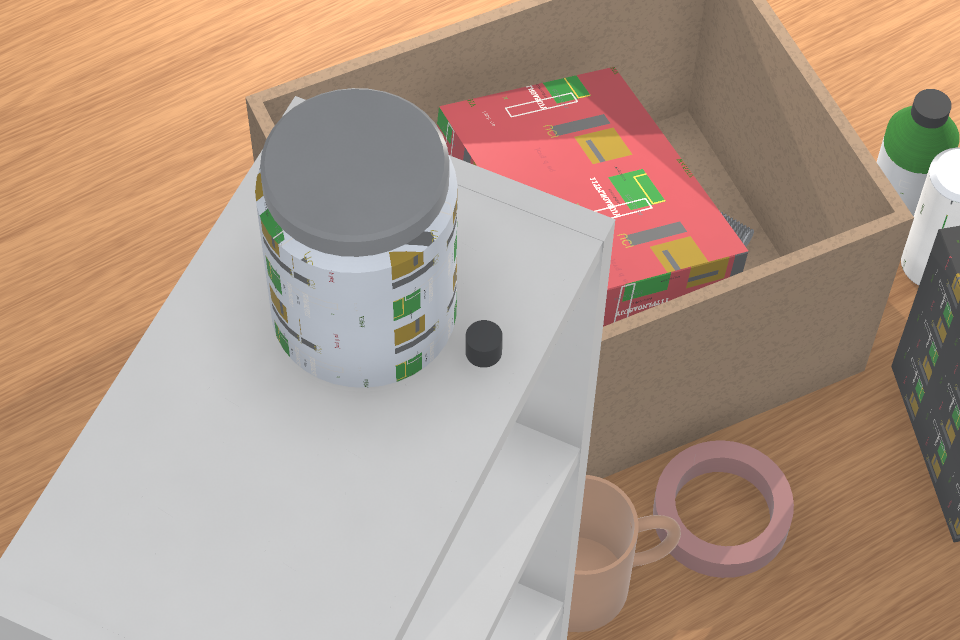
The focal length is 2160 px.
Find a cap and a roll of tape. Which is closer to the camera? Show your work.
Cap: at (483, 343), depth ≈ 98.6 cm
Roll of tape: at (745, 468), depth ≈ 168.0 cm
Comparison: 98.6 < 168.0
Answer: cap
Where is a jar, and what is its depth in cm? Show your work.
Pixel: (359, 236)
Edge pixels: (261, 238), (456, 238)
Apparent span = 456 − 261 = 195 px
Actual span ≈ 8.4 cm
Distance = focal length × actual span / apparent span = 2160 × 8.4 / 195 = 93.0 cm
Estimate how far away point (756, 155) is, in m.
1.767
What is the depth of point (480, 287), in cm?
101.9
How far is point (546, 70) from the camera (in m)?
1.734
